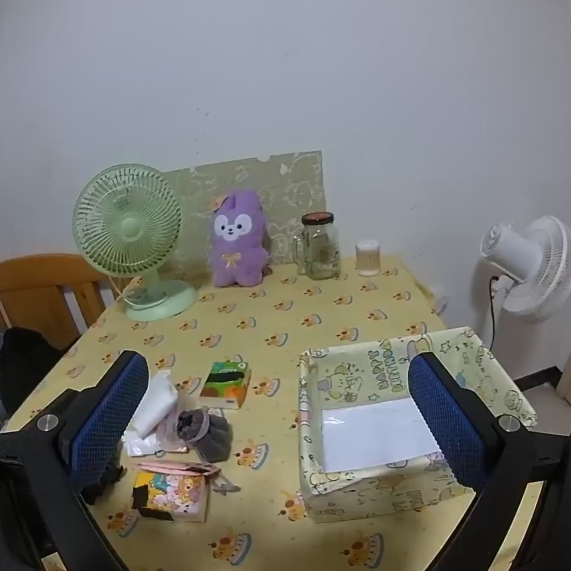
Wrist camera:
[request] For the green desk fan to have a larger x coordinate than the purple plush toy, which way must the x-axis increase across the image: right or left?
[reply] left
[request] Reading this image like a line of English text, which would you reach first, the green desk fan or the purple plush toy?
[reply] the green desk fan
